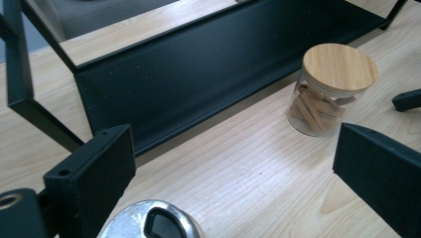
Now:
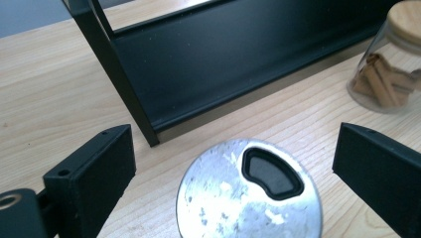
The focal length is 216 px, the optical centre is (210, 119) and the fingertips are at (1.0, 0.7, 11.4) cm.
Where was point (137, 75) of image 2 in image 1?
[99, 111]
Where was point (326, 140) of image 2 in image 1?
[263, 165]
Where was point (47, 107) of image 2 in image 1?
[13, 147]
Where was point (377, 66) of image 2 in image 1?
[303, 98]
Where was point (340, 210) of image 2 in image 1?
[268, 230]
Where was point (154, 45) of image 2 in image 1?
[114, 79]
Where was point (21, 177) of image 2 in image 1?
out of view
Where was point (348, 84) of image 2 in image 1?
[287, 110]
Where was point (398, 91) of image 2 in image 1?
[325, 117]
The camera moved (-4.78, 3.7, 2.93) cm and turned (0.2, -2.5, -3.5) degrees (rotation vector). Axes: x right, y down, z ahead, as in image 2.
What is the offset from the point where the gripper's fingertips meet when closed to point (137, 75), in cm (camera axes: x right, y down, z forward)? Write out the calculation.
In image 1: (99, 111)
Lens distortion: small
Without the rotation = (99, 111) rotated by (-0.2, 2.5, 3.5) degrees = (111, 106)
Shift in y = 106 - 75 = 31 px
Pixels from centre = 106 - 119 = -13 px
Depth = (focal length * move down - pixels from centre * move ahead) / shift = (216 * 3.7 - (-13) * 2.93) / 31 = (799.2 - (-38.09)) / 31 = 837.29 / 31 = 27.0 cm
Right of the camera = (x - centre x) * depth / focal length = (137 - 210) * 27.0 / 216 = -9.1 cm
Down from the camera = (y - centre y) * depth / focal length = (75 - 119) * 27.0 / 216 = -5.5 cm
Offset = (right, down, depth) - fingertips = (-9.1, -5.5, 27.0) - (1.0, 0.7, 11.4) = (-10.1, -6.2, 15.6) cm
Between the fingers? no
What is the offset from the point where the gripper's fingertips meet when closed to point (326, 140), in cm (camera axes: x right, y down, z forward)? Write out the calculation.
In image 1: (263, 165)
Lens distortion: small
Without the rotation = (263, 165) rotated by (-0.2, 2.5, 3.5) degrees = (270, 170)
Shift in x = 270 - 326 = -56 px
Pixels from centre = 270 - 210 = 60 px
Depth = (focal length * move right - pixels from centre * move ahead) / shift = (216 * (-4.78) - 60 * 2.93) / (-56) = (-1032.48 - 175.8) / (-56) = -1208.28 / (-56) = 21.6 cm
Right of the camera = (x - centre x) * depth / focal length = (326 - 210) * 21.6 / 216 = 11.6 cm
Down from the camera = (y - centre y) * depth / focal length = (140 - 119) * 21.6 / 216 = 2.1 cm
Offset = (right, down, depth) - fingertips = (11.6, 2.1, 21.6) - (1.0, 0.7, 11.4) = (10.6, 1.4, 10.2) cm
Between the fingers? no
